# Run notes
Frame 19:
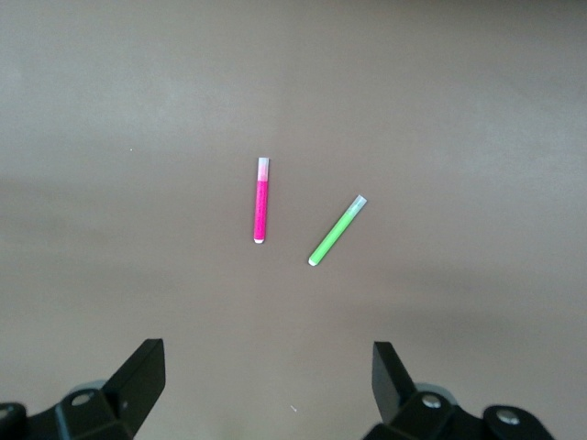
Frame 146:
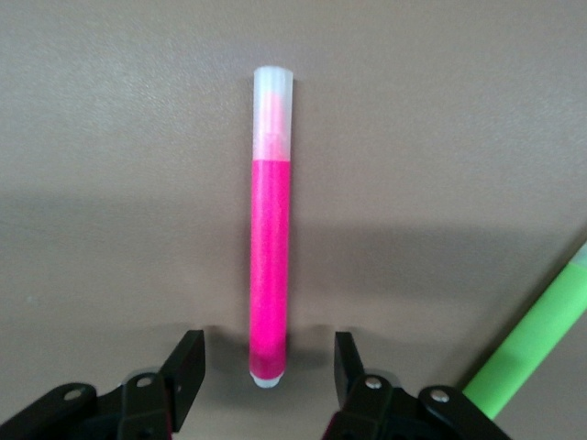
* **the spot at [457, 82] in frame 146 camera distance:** 14.6 centimetres
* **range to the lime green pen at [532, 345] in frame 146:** 15.2 centimetres
